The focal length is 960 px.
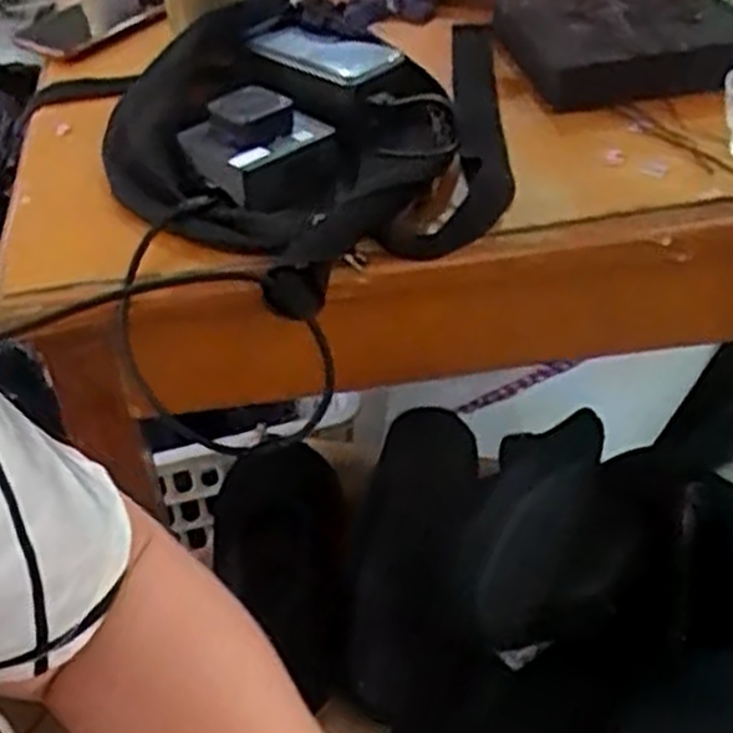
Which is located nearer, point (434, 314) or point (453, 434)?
point (434, 314)

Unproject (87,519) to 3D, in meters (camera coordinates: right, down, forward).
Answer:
(-0.104, 0.057, 0.350)

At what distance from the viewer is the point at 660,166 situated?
1.929ft

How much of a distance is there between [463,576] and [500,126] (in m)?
0.30

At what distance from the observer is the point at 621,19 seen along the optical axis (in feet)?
2.21

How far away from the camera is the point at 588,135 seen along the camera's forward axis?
24.68 inches

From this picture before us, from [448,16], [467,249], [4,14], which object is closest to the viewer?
[467,249]

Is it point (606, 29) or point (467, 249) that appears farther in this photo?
point (606, 29)

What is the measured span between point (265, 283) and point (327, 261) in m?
0.04

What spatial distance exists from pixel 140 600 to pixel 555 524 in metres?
0.27

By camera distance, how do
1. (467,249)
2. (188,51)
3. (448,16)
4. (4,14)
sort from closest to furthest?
1. (467,249)
2. (188,51)
3. (448,16)
4. (4,14)

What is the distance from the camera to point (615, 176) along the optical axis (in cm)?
59.2

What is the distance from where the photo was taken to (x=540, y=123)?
653mm

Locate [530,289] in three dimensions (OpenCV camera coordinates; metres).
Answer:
(0.097, -0.045, 0.579)

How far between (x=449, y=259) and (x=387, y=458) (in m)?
0.20

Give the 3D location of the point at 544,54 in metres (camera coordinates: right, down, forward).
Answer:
(0.121, -0.213, 0.676)

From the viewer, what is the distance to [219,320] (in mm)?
562

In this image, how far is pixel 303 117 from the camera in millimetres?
593

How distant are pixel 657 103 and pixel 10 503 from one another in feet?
1.65

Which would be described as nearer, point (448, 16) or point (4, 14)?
point (448, 16)

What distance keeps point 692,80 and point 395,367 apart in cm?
26.9

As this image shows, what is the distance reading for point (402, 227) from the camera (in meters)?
0.55

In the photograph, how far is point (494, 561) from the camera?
514mm
